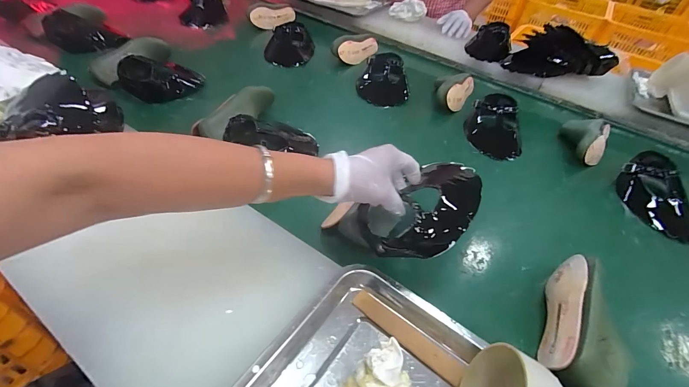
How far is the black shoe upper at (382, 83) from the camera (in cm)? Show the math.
Edges: (384, 52), (383, 107)
Physical size ≈ 14.4 cm
Apparent size = sqrt((384 - 383)^2 + (107 - 52)^2) = 55 px
Focal length ≈ 320 px
Distance from the camera = focal length * physical size / apparent size = 320 * 14.4 / 55 = 83.8 cm
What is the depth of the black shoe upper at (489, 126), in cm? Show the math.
Edges: (496, 93), (496, 160)
Physical size ≈ 15.4 cm
Apparent size = 160 - 93 = 67 px
Distance from the camera = focal length * physical size / apparent size = 320 * 15.4 / 67 = 73.6 cm
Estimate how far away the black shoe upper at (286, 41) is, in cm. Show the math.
Edges: (264, 48), (314, 48)
Physical size ≈ 14.8 cm
Apparent size = 314 - 264 = 50 px
Distance from the camera = focal length * physical size / apparent size = 320 * 14.8 / 50 = 94.7 cm
